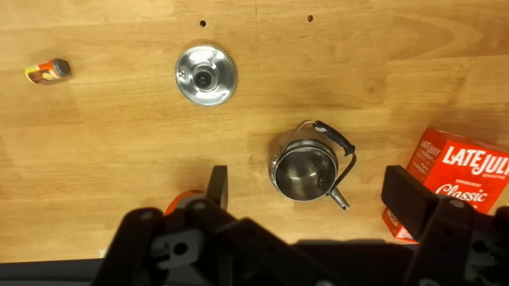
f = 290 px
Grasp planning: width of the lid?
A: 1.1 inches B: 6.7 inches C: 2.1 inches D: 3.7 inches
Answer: D
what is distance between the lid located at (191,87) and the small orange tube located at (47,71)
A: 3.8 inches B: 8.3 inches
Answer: B
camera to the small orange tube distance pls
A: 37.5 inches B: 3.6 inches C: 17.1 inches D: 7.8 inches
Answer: C
